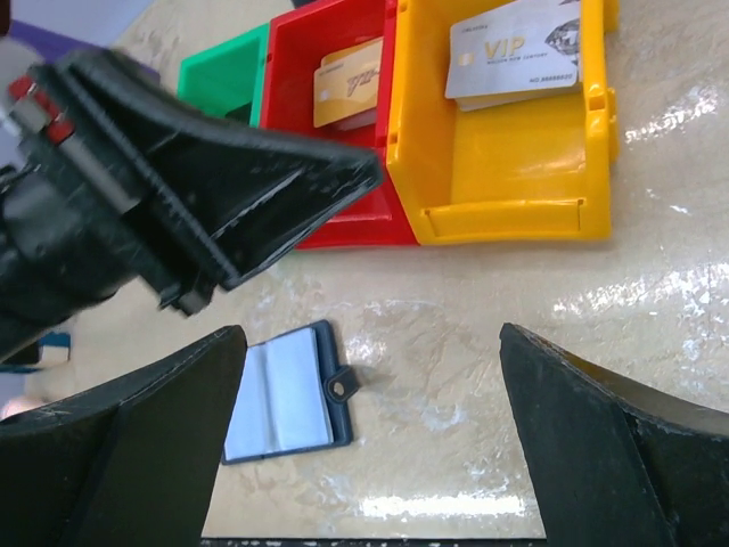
What's the distance to the spot at 702,357 from the camera position?
a: 0.121 m
b: 0.343 m
c: 0.242 m
d: 0.171 m
c
At what distance from the camera does the silver VIP credit card at 513,51 appear?
a: 0.287 m
b: 0.561 m
a
Which has the larger depth value, the card holder at 291,392 or the yellow bin at 513,215?
a: the yellow bin
b: the card holder
b
What's the depth to the gold credit card at 346,70?
a: 0.363 m
b: 1.407 m
c: 0.714 m
a
In three-dimensional space, how far apart are the yellow bin at 513,215 and the silver VIP credit card at 513,51?
a: 0.410 m
b: 0.172 m
c: 0.111 m
d: 0.266 m
c
